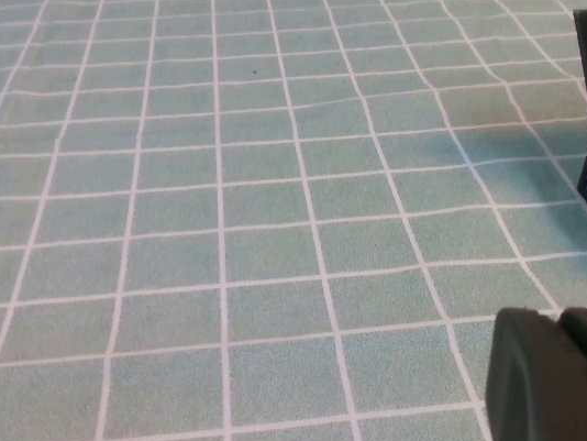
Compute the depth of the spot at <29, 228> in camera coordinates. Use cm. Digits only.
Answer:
35.5
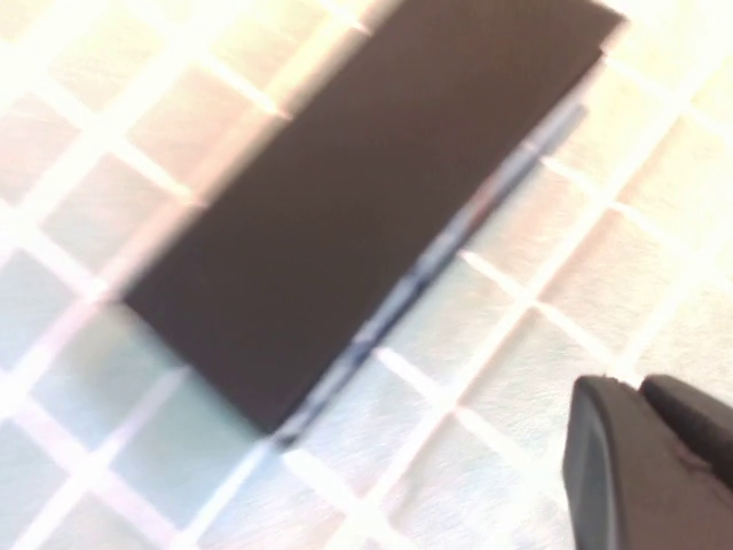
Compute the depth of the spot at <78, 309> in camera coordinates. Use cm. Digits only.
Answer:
26.0
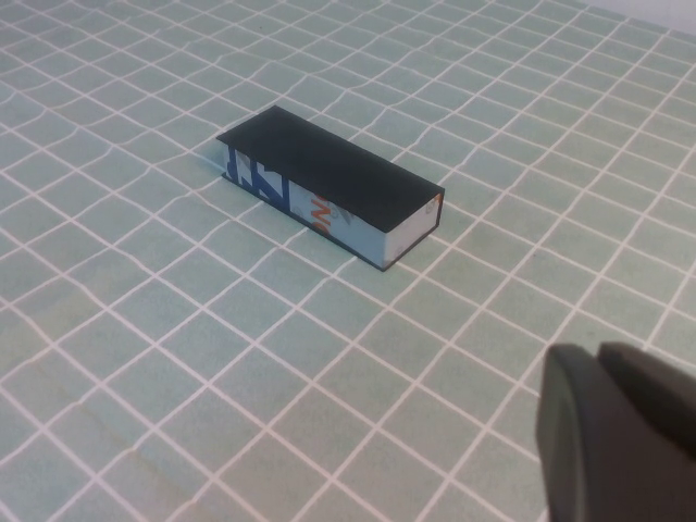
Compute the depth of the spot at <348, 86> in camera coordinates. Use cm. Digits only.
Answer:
71.4
